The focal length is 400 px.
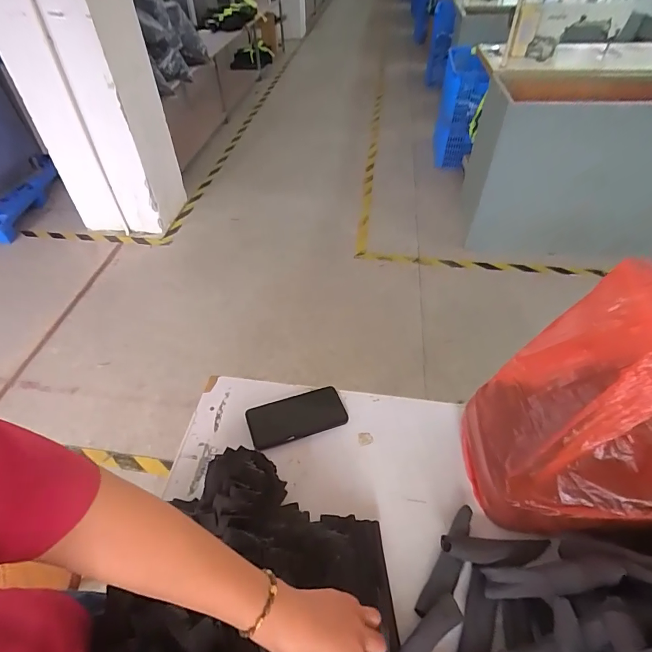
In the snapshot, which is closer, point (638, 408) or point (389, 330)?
point (638, 408)

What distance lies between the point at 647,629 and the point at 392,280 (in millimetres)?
1931

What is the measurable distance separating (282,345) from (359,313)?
1.566 feet

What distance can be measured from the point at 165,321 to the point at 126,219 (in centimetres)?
88.4

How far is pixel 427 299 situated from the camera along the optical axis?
216.1cm

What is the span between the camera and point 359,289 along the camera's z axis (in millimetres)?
2204

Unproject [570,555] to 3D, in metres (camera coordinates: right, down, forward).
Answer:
(0.289, 0.273, 0.489)

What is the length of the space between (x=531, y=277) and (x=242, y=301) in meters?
1.47

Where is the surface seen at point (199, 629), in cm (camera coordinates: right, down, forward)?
(-13.7, 32.7, 42.2)

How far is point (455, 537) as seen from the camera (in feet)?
1.76

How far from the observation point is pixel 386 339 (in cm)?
204.0

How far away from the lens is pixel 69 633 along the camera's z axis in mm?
414

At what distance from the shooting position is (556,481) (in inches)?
19.86

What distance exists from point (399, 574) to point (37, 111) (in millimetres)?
2586

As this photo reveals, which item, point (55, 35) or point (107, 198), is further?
point (107, 198)

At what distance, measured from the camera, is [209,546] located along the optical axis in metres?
0.35

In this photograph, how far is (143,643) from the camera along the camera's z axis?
416 millimetres

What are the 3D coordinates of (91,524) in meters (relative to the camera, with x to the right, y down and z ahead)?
(-0.184, 0.155, 0.304)

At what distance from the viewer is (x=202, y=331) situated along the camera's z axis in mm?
1904

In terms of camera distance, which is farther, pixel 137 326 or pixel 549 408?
pixel 137 326

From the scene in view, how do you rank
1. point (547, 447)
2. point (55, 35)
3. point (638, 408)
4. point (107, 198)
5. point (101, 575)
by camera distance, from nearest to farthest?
1. point (101, 575)
2. point (638, 408)
3. point (547, 447)
4. point (55, 35)
5. point (107, 198)

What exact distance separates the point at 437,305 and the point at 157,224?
5.568ft

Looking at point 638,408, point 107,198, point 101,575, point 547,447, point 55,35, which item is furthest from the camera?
point 107,198
